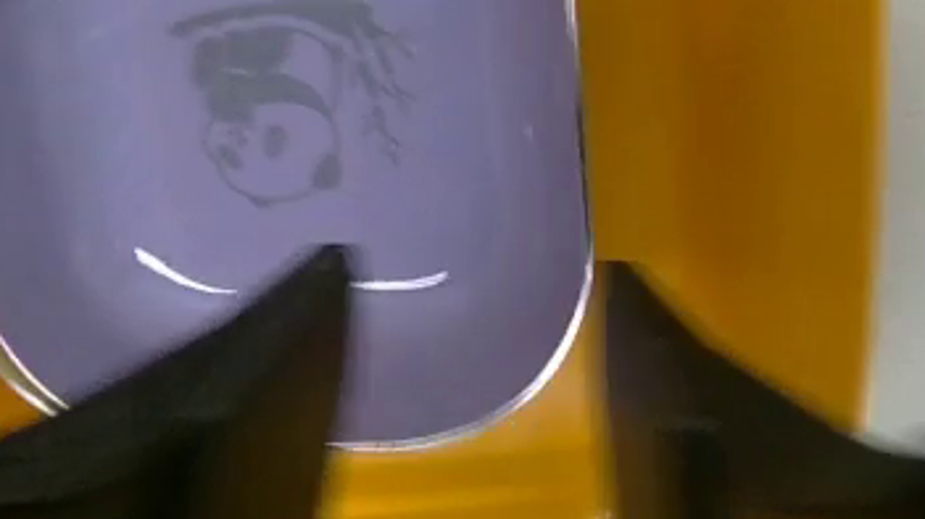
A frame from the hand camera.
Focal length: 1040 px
In a left-to-right scan of the image, is the lavender rounded-square plate near [222, 30] met after or before the midpoint?
Answer:
Before.
With col = int(2 * x / width), which index would the lavender rounded-square plate near [222, 30] get, column 0 or column 1?
Answer:
Column 0.
